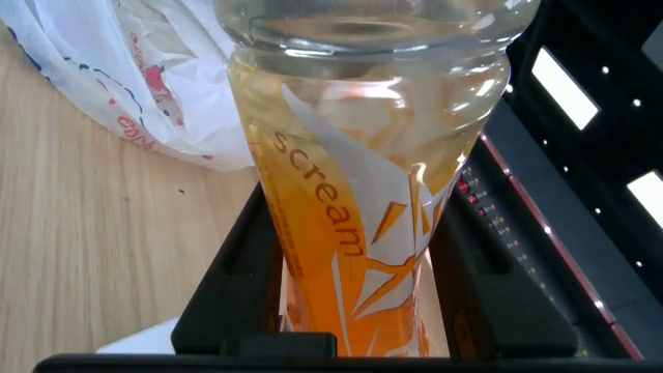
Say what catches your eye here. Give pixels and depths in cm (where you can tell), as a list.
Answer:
- bag (114, 72): 21.2 cm
- bottle (352, 207)

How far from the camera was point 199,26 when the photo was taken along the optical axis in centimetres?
41.7

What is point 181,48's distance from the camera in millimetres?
414

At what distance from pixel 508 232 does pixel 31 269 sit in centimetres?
213.6

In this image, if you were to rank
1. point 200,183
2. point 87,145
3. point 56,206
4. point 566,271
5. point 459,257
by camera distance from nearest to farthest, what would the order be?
point 459,257 → point 56,206 → point 87,145 → point 200,183 → point 566,271

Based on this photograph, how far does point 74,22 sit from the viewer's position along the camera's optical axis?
8.09 inches

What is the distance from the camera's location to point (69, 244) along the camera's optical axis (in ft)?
0.59

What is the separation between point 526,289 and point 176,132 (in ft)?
0.68

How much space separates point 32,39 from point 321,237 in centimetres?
22.9

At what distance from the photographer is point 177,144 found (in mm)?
219

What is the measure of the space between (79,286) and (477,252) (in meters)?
0.19

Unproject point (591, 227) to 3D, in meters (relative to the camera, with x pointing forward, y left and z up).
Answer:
(1.949, -1.496, -0.225)

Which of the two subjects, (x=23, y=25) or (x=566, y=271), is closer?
(x=23, y=25)

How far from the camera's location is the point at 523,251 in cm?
187.9

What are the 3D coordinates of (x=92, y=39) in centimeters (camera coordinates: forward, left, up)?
(20.8, 15.0, 9.3)

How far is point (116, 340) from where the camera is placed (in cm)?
17.8

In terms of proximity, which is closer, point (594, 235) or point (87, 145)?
point (87, 145)

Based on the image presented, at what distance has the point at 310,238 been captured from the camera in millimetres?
83
